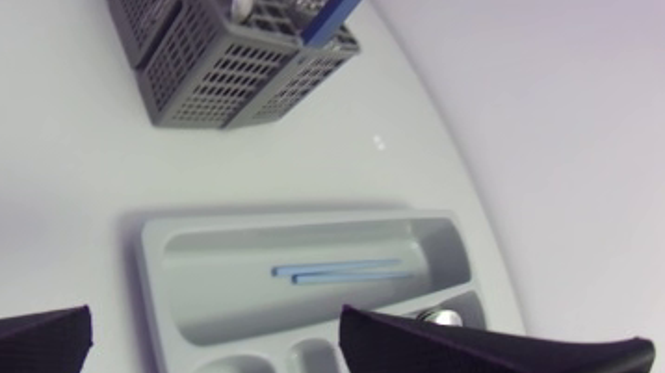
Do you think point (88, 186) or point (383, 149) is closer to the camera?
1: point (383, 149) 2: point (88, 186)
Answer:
2
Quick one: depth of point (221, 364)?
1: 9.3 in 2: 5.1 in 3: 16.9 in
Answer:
1
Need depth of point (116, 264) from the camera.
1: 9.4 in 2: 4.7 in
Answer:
1
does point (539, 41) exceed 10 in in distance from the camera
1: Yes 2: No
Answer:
1
